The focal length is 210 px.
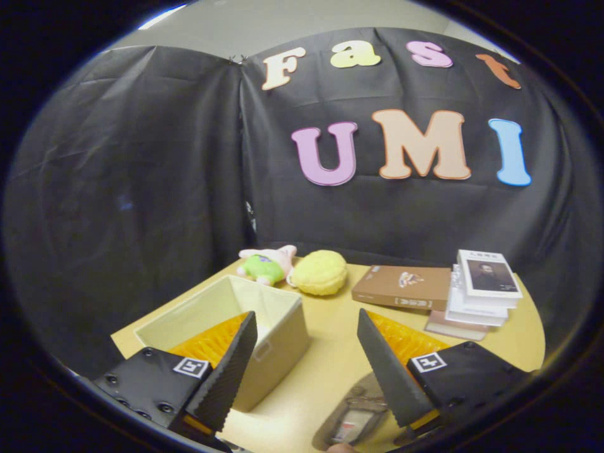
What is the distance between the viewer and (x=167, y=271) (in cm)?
70.0

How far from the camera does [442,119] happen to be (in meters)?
0.529

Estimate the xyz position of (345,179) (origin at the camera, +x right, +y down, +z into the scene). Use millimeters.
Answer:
(177, -224, 823)

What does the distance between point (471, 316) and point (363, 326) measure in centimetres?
41.5

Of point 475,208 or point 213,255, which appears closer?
point 475,208

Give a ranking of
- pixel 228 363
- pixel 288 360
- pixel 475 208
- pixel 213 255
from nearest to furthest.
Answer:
pixel 228 363 → pixel 288 360 → pixel 475 208 → pixel 213 255

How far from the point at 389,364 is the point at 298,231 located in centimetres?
94.1

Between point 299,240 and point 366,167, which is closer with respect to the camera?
point 366,167

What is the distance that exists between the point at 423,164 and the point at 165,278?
3.697 ft

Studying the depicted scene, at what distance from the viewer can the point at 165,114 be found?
621mm

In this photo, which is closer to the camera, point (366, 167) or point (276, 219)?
point (366, 167)

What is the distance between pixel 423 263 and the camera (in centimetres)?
72.2

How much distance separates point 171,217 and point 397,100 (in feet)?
3.452

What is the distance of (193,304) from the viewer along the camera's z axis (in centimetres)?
34.3

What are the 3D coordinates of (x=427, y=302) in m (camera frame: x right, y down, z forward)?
(0.292, 0.200, 0.386)

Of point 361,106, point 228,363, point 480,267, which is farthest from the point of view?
point 361,106

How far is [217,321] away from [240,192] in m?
0.785

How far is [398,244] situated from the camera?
772 millimetres

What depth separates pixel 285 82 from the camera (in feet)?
2.664

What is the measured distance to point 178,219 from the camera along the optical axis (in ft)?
2.496

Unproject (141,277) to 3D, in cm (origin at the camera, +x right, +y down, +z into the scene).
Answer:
(-62.1, 21.4, 59.6)

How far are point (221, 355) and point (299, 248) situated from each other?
95.5 centimetres

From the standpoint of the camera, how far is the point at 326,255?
61.0 cm
